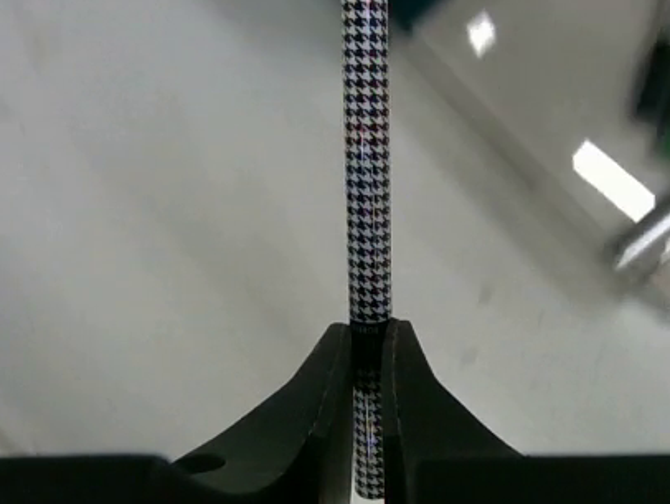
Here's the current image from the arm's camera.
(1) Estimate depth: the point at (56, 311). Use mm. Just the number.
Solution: 339
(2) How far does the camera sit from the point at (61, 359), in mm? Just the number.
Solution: 337
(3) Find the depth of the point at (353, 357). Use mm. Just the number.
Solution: 130
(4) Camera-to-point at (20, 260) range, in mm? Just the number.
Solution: 347
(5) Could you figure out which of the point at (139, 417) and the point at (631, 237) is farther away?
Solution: point at (139, 417)
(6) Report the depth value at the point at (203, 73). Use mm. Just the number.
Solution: 324
